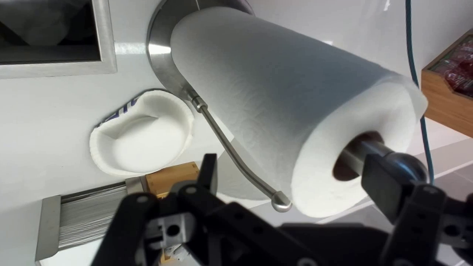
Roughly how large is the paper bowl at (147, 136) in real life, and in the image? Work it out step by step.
Physical size ~ 15.8 cm
Edges: (101, 170), (186, 105)
Size in the image = sqrt((186 - 101)**2 + (170 - 105)**2) = 107 px
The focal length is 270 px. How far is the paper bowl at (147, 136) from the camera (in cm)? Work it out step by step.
Depth = focal length * physical size / size in the image = 270 * 15.8 / 107 = 39.9 cm
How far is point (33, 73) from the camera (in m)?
0.320
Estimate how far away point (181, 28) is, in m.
0.334
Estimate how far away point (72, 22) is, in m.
0.486
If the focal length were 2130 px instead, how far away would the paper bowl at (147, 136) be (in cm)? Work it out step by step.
Depth = focal length * physical size / size in the image = 2130 * 15.8 / 107 = 314.5 cm
